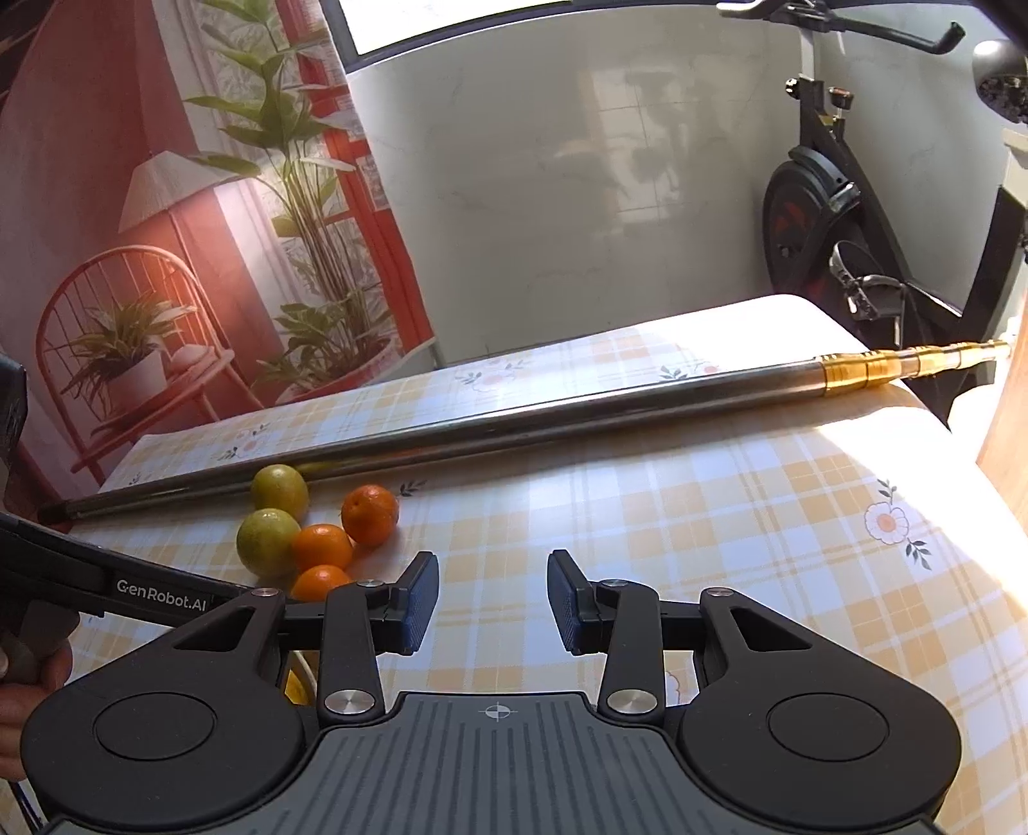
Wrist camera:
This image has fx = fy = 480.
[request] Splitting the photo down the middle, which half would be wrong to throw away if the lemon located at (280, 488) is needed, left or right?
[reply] Left.
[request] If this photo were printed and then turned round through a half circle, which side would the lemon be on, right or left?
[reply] Right.
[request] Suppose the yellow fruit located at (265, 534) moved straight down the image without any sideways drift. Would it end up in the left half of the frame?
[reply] Yes.
